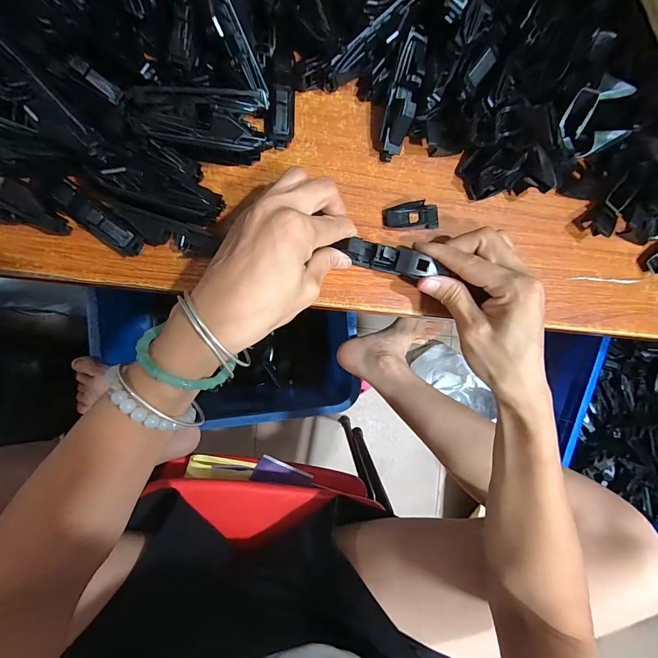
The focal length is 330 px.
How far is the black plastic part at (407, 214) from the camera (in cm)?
25.0
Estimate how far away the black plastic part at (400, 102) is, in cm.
23.0
